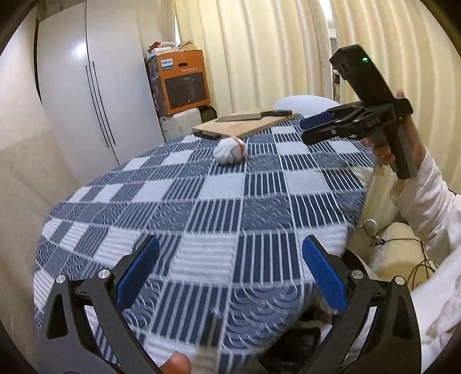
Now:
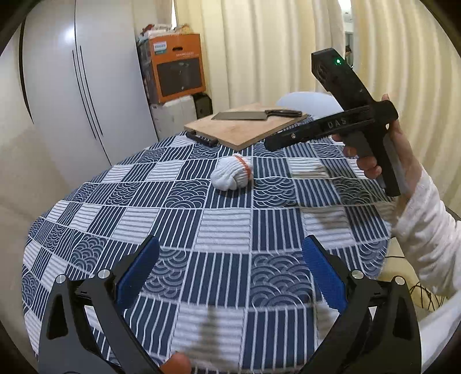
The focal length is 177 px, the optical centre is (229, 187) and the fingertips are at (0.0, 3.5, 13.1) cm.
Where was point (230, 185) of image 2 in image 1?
[227, 157]
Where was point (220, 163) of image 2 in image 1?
[220, 143]
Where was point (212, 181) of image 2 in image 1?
[214, 156]
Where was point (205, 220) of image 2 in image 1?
[207, 183]
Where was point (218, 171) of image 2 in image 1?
[218, 147]
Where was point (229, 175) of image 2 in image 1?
[227, 149]
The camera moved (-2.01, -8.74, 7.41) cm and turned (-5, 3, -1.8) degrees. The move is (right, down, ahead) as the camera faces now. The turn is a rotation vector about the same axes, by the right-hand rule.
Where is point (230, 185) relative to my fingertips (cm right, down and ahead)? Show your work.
In image 1: (227, 157)
Lens distortion: small
With the camera's turn undone = (227, 157) rotated by (5, -3, 1.8) degrees = (219, 141)
Parallax in y = 141 − 185 = -44 px
Pixels from centre = 141 − 187 = -46 px
Depth = (focal length × move down − pixels from centre × move ahead) / parallax = (177 × (-8.74) − (-46) × 7.41) / (-44) = (-1546.98 − (-340.86)) / (-44) = -1206.12 / (-44) = 27.4 cm
Right of the camera = (x − centre x) × depth / focal length = (230 − 229) × 27.4 / 177 = 0.2 cm
Down from the camera = (y − centre y) × depth / focal length = (185 − 187) × 27.4 / 177 = -0.3 cm
From the fingertips = (right, down, depth) − fingertips = (0.2, -0.3, 27.4) − (0.0, 3.5, 13.1) = (0.2, -3.8, 14.3) cm
Between the fingers? no
